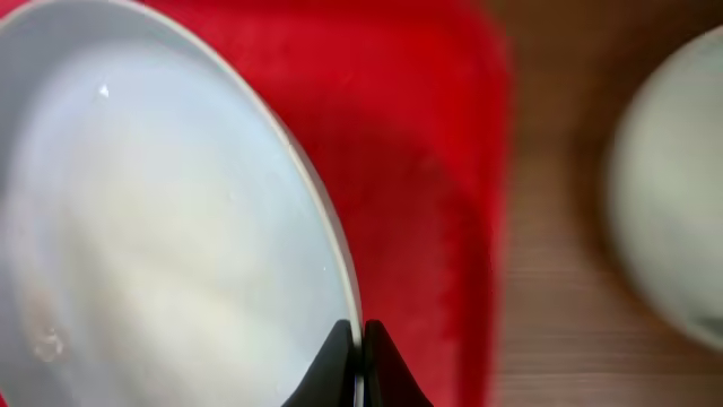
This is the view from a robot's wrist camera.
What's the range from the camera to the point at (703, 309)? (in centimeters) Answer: Somewhere near 21.6 cm.
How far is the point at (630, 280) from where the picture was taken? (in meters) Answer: That's 0.216 m.
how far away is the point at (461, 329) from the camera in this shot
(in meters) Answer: Roughly 0.205 m from the viewpoint.
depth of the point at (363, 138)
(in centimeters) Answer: 19.9 cm, roughly.
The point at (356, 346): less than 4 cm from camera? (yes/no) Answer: no
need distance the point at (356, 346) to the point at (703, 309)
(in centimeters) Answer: My estimate is 24.7 cm.
